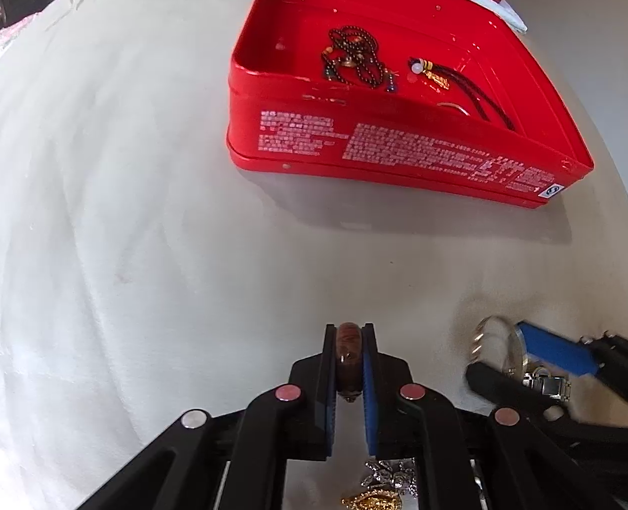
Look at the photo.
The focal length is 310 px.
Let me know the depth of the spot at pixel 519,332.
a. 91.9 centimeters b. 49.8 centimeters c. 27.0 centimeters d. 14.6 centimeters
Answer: d. 14.6 centimeters
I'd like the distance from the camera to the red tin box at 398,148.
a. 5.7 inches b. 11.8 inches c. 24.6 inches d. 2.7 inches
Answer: a. 5.7 inches
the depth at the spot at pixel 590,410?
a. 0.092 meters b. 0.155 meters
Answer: b. 0.155 meters
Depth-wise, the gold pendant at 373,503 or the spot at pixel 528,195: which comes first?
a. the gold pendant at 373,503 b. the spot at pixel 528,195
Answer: a. the gold pendant at 373,503
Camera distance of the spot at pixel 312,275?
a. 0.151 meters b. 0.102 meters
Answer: a. 0.151 meters
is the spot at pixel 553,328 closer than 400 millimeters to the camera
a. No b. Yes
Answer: b. Yes
